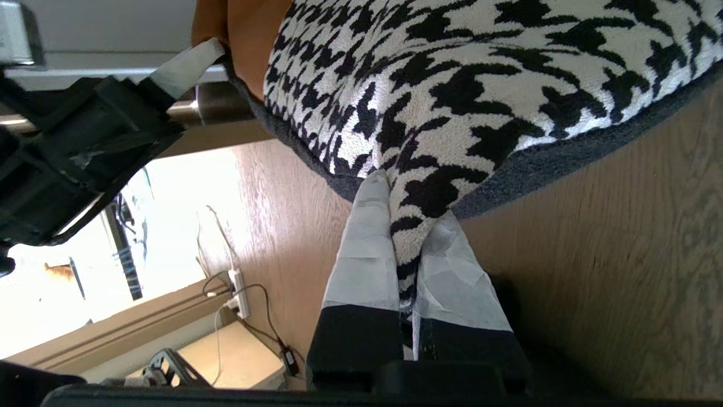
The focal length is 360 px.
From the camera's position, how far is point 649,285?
446mm

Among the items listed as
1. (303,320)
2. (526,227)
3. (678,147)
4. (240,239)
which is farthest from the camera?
(240,239)

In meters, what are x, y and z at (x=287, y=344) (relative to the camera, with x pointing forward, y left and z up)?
(1.350, 0.281, -0.519)

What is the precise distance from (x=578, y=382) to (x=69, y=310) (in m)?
3.528

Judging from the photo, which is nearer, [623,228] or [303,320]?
[623,228]

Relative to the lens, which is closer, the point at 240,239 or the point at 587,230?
the point at 587,230

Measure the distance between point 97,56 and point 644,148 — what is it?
0.638 m

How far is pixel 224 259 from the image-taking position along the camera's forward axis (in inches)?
64.69

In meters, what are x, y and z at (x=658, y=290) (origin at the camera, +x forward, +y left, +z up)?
(0.440, -0.363, -0.105)

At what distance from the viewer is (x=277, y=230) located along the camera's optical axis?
1181 millimetres

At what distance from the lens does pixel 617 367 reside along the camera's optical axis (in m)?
0.498

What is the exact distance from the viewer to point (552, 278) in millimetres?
533

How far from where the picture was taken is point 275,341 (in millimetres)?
1419

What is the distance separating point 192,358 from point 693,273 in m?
1.570

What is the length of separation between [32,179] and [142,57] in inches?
9.48

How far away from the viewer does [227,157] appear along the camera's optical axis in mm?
1355

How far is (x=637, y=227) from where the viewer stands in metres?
0.439

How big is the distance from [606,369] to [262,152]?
3.245 feet

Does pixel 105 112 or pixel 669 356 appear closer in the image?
pixel 105 112

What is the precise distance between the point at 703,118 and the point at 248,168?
1142 mm

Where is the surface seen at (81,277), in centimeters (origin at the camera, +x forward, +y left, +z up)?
(299.3, 233.8, -60.7)

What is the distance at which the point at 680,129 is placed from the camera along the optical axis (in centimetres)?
38.7

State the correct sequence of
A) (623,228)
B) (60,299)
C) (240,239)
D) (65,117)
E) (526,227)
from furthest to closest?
(60,299) → (240,239) → (526,227) → (623,228) → (65,117)
